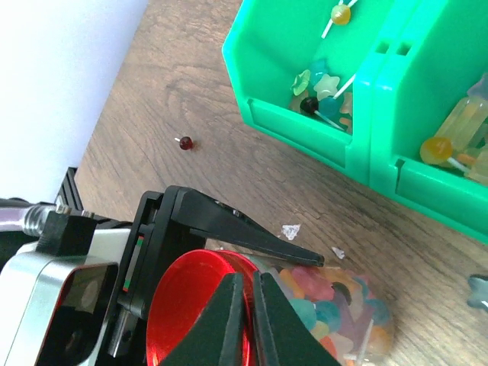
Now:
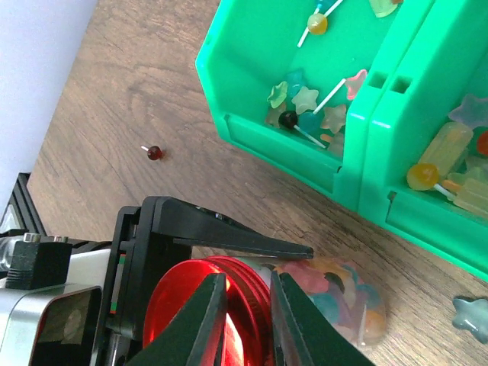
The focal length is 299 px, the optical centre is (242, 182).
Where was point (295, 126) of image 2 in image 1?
[316, 111]
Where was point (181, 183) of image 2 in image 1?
[208, 171]
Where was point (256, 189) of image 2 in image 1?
[277, 174]
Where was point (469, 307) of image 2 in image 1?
[485, 286]
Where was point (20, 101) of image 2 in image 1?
[74, 101]
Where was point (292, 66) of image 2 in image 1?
[316, 56]
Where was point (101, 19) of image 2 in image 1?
[146, 26]
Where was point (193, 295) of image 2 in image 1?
on the gripper
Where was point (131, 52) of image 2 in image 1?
[171, 54]
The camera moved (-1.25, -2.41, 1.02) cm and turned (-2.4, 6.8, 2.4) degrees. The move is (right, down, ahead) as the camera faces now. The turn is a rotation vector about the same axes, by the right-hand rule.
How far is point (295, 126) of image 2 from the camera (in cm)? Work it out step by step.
Same point in image 1: (316, 111)
Lens distortion: small
Without the rotation = (316, 111) rotated by (2.4, -6.8, -2.4) degrees = (277, 97)
Parallax in y = 97 - 126 = -29 px
Pixels from centre = 97 - 182 = -85 px
Depth = (focal length * move down - pixels from centre * move ahead) / parallax = (299 * (-2.41) - (-85) * 1.02) / (-29) = (-720.59 - (-86.7)) / (-29) = -633.89 / (-29) = 21.9 cm
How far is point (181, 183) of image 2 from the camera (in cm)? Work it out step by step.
Same point in image 1: (208, 171)
Lens distortion: small
Without the rotation = (208, 171) rotated by (2.4, -6.8, -2.4) degrees = (171, 160)
Parallax in y = 160 - 183 = -23 px
Pixels from centre = 160 - 182 = -22 px
Depth = (focal length * move down - pixels from centre * move ahead) / parallax = (299 * (-2.41) - (-22) * 1.02) / (-23) = (-720.59 - (-22.44)) / (-23) = -698.15 / (-23) = 30.4 cm
